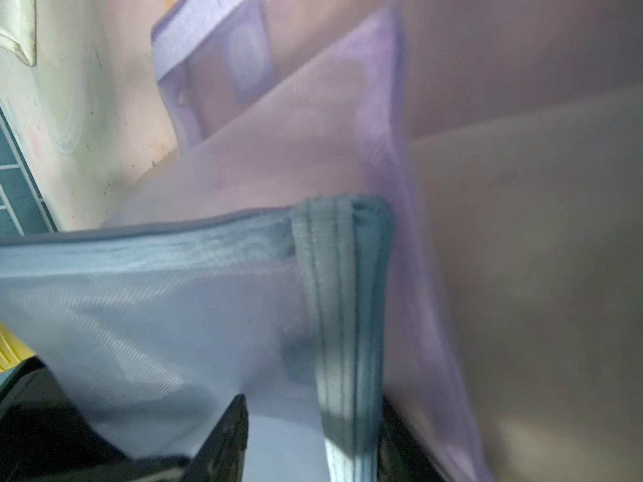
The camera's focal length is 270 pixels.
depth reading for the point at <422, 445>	8.7 cm.
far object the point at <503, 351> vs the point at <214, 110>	The point at <214, 110>.
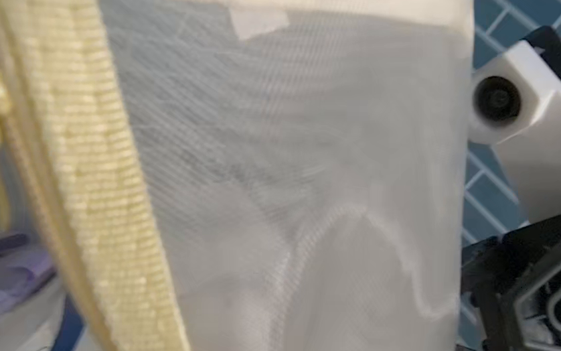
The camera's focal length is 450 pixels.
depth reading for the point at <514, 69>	18.0 cm.
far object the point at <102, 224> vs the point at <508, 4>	The point at <508, 4>.
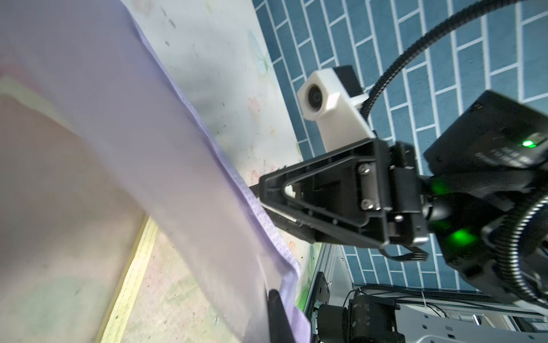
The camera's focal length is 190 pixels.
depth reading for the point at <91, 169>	14.3 cm.
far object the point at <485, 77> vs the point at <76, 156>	The point at <485, 77>.
